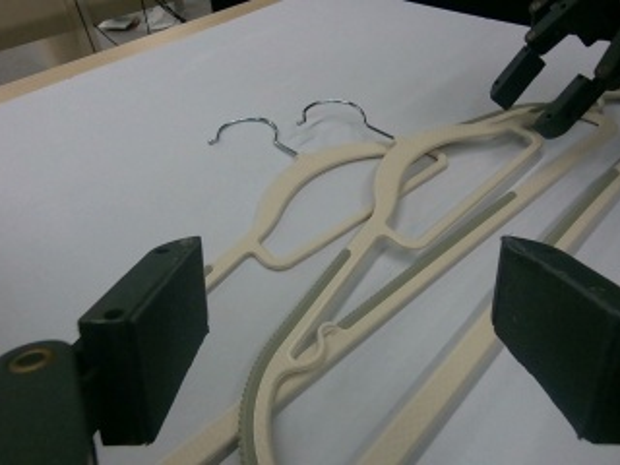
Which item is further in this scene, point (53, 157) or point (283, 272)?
point (53, 157)

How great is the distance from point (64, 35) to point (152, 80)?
1391 mm

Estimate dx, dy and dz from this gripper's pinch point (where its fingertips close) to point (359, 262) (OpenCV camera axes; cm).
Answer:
(1.6, 1.0, 12.4)

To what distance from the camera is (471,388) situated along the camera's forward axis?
185 mm

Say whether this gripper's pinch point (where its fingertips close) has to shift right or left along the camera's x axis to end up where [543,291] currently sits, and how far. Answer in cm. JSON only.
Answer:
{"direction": "right", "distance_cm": 3.5}

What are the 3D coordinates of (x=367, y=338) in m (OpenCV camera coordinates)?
(0.028, 0.051, 0.204)

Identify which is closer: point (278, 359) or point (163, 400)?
point (163, 400)

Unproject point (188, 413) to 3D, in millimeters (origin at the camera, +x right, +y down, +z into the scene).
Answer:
(-52, 78, 181)

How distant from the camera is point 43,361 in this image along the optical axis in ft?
0.21

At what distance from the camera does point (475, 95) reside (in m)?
0.37

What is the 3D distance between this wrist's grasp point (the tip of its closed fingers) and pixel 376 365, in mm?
99

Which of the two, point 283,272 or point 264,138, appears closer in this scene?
point 283,272

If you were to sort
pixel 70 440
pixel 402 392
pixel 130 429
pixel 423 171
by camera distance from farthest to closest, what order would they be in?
pixel 423 171
pixel 402 392
pixel 130 429
pixel 70 440

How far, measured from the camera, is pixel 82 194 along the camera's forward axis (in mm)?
287

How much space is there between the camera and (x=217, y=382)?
0.19 meters

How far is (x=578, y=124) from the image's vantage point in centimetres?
33.0

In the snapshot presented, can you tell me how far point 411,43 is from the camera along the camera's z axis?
1.482 ft

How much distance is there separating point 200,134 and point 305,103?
9.5 centimetres

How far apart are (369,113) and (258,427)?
26.3cm

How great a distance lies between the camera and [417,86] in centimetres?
38.4

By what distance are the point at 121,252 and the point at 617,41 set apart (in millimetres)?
317

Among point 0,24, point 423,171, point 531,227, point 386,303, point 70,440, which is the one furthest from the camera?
point 0,24

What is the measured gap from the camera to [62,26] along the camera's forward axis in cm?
141.6

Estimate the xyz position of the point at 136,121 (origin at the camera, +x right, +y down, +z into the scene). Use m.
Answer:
(-0.145, -0.093, 0.354)

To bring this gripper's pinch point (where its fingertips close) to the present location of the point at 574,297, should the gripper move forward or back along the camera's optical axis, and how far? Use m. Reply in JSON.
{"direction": "back", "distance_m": 0.040}

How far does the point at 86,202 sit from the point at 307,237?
15.2 cm

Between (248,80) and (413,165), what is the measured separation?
194 millimetres
